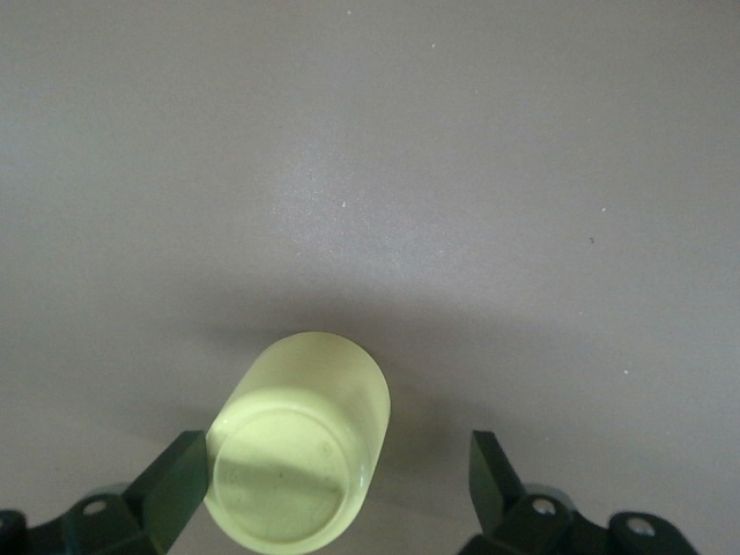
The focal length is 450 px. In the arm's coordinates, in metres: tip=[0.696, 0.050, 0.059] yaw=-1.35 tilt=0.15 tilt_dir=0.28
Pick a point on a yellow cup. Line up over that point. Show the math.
Yellow cup: at (296, 436)
Where the gripper would land: (343, 442)
Offset right in the picture: about -0.013 m
Offset up in the picture: about 0.009 m
Picture right, in the arm's axes = (cos(yaw), sin(yaw)) = (cos(-1.35), sin(-1.35)) = (0.219, -0.976)
Picture up, in the arm's axes = (-sin(yaw), cos(yaw)) = (0.976, 0.219)
Move = offset right * picture right + offset up * picture up = -0.013 * (0.219, -0.976) + 0.009 * (0.976, 0.219) = (0.006, 0.015) m
Goal = tip + move = (0.696, 0.050) + (0.006, 0.015) = (0.702, 0.065) m
Distance to move = sqrt(0.006^2 + 0.015^2) = 0.016 m
Lined up to begin with (within 0.02 m)? 0.016 < 0.02, so yes
